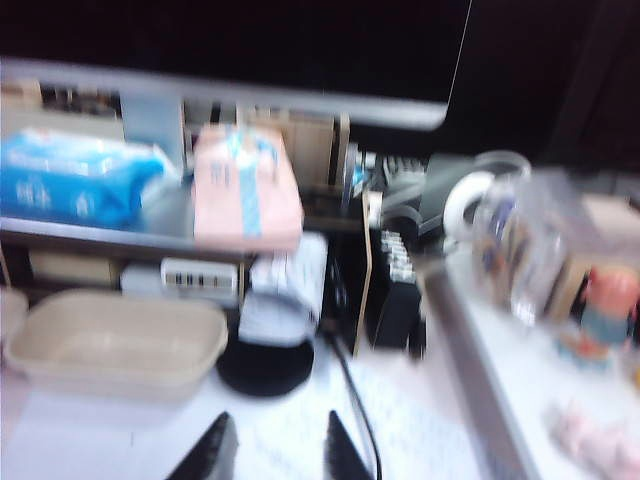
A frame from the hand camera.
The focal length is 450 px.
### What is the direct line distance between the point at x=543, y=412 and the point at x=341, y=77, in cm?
~35 cm

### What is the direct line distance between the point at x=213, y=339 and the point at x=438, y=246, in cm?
~34 cm

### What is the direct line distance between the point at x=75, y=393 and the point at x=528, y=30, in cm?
~64 cm

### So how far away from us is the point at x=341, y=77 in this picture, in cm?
~45 cm

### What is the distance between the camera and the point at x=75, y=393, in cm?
~42 cm

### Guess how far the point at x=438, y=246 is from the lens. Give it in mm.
~645 mm

